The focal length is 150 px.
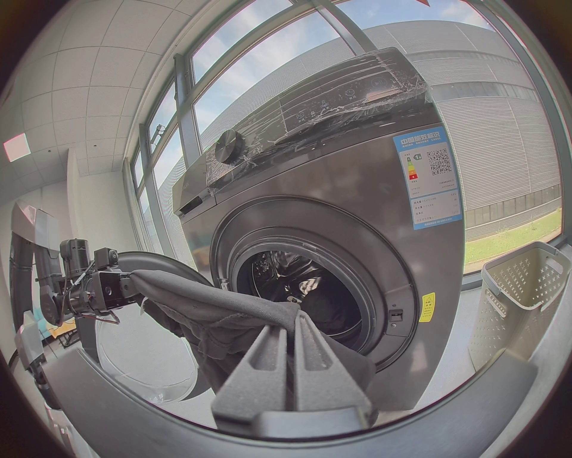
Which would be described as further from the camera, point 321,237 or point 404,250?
point 321,237

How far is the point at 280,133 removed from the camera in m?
0.188

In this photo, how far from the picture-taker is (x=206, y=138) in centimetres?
117.5

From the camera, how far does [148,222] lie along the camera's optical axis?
2375mm

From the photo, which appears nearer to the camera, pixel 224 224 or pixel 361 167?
pixel 361 167

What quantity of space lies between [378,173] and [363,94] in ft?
0.311

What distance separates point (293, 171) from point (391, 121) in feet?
0.444

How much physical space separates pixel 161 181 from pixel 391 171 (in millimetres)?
2555

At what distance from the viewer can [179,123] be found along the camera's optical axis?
1095mm

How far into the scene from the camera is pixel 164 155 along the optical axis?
1.627 metres

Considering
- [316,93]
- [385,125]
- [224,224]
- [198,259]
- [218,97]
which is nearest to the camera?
[385,125]

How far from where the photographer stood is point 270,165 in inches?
8.33

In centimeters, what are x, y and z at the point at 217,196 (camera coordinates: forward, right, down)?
(28.3, -13.4, -6.2)

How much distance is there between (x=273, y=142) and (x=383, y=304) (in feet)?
0.931

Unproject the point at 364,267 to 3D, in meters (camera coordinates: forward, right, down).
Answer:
(0.199, 0.109, 0.055)

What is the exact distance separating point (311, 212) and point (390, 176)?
0.355 ft

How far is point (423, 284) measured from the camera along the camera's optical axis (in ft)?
0.507

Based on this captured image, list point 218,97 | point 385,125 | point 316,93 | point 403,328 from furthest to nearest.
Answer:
1. point 218,97
2. point 403,328
3. point 316,93
4. point 385,125

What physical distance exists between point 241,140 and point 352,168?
175mm

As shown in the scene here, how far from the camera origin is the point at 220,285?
0.382 m

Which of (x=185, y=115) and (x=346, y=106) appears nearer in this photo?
(x=346, y=106)

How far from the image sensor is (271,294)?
0.548 meters

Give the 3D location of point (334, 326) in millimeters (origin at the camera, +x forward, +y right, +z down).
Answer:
(373, 132, 270)
